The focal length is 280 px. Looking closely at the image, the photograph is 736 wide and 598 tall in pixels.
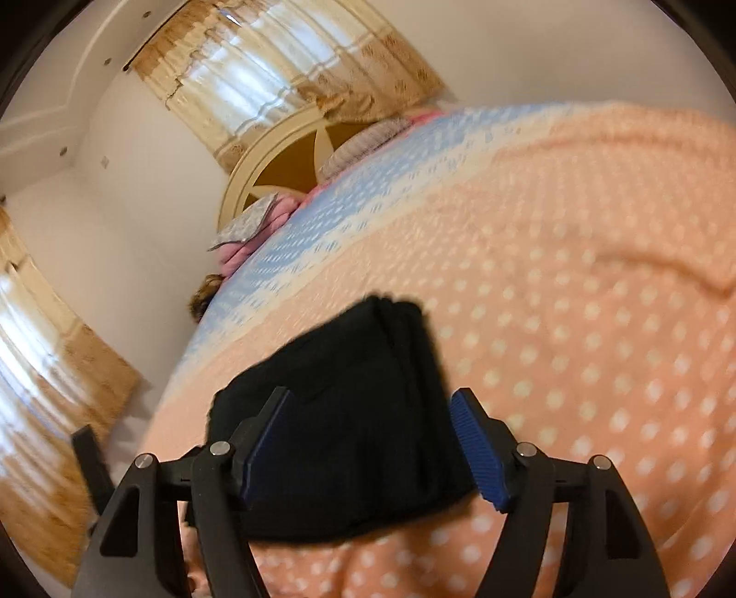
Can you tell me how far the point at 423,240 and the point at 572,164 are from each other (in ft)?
0.671

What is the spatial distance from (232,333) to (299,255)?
0.246 metres

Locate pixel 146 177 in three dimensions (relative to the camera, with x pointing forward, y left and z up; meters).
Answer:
(1.360, 1.579, 0.988)

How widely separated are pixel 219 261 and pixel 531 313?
152.8cm

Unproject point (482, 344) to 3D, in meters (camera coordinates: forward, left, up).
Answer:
(0.158, -0.066, -0.016)

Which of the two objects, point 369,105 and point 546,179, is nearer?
point 546,179

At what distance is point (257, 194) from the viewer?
1.533m

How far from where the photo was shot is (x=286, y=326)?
0.413 m

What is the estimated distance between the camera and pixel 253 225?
4.066ft

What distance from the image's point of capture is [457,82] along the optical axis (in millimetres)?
1200

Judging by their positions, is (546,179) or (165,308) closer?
(546,179)

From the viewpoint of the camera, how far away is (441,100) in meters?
1.285

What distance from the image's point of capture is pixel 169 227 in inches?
62.82

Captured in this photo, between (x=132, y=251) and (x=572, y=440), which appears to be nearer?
(x=572, y=440)

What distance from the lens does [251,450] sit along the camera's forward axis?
0.073 m

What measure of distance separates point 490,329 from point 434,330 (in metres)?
0.041

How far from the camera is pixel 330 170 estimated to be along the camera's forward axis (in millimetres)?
1331
